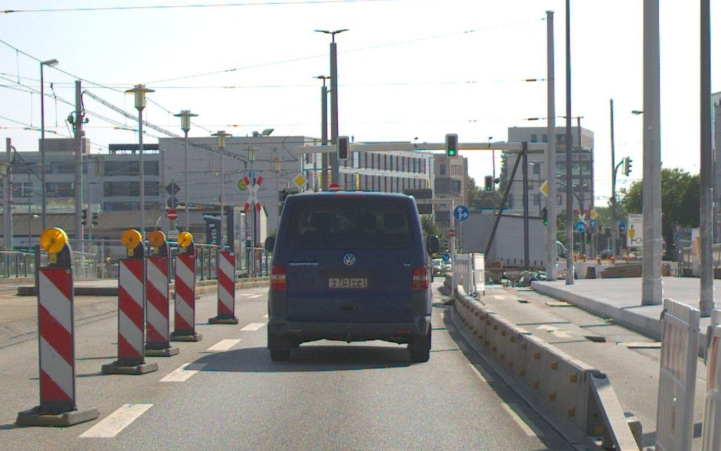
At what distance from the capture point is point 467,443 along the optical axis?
50.9 feet

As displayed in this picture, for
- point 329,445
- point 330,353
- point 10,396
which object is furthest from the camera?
point 330,353

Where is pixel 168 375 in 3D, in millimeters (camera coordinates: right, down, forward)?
(-1918, 1489, 22229)

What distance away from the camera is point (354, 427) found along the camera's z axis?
16591mm

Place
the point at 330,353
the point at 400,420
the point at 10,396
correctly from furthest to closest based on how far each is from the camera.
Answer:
the point at 330,353 > the point at 10,396 > the point at 400,420

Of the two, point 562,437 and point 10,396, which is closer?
point 562,437

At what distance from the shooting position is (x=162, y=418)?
56.5 feet

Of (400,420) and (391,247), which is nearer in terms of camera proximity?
(400,420)

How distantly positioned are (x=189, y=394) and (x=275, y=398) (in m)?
0.76

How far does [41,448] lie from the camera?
14817mm

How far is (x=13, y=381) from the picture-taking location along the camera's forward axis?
69.0 feet

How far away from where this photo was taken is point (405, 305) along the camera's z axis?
24.4 metres

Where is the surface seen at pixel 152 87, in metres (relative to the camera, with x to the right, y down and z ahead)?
(-4.71, -3.12, 50.61)

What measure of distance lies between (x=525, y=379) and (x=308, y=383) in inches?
83.5

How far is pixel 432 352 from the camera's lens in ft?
82.3

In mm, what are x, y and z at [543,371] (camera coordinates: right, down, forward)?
(1675, 1323, 20290)

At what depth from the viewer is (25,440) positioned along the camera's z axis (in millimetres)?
15365

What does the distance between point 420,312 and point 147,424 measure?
320 inches

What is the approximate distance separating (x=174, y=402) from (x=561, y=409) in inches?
129

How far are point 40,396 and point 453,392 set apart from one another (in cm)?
377

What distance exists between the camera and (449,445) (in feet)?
50.2

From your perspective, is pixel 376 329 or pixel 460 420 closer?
pixel 460 420

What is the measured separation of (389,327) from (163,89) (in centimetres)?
2696
